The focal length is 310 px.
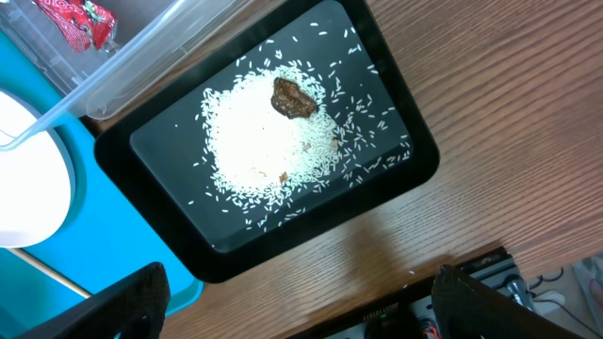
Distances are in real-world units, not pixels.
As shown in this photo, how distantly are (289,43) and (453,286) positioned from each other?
242 millimetres

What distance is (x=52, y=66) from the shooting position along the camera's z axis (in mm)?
290

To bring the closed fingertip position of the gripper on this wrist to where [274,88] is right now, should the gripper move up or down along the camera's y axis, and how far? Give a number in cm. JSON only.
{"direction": "up", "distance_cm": 10.9}

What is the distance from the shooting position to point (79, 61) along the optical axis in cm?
28.7

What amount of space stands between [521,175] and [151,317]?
344 mm

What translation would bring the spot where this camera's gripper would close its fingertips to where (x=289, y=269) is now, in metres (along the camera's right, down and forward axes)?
(-0.011, 0.085, 0.266)

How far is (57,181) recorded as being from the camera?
0.329 metres

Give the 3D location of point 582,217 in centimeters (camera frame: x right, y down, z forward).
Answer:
(29.4, 5.2, 31.4)

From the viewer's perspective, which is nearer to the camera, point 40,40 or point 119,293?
point 119,293

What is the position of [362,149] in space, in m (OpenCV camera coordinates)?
(0.062, -0.019, 0.301)

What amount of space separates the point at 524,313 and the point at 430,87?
0.823 ft

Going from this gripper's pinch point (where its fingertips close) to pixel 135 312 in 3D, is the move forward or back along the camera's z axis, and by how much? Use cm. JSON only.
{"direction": "back", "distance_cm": 1.8}

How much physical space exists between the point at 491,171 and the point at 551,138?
6.0 centimetres

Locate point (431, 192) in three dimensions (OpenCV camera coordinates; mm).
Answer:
(136, 25, 315)

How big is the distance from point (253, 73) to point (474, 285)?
252 millimetres

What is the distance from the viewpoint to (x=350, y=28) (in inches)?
10.42

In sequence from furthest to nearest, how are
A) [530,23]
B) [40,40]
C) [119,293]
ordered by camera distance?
1. [40,40]
2. [530,23]
3. [119,293]

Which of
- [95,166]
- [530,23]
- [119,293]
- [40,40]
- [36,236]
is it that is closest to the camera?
[119,293]

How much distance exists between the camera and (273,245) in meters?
0.326

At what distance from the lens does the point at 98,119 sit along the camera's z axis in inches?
11.94

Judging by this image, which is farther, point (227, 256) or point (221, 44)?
point (227, 256)

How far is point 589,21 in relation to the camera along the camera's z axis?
0.829 ft

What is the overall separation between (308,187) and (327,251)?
3.30 inches

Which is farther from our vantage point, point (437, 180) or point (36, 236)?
point (36, 236)

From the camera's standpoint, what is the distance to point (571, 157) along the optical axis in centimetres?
29.3

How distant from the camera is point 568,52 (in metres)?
0.261

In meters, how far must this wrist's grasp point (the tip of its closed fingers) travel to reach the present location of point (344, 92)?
0.219
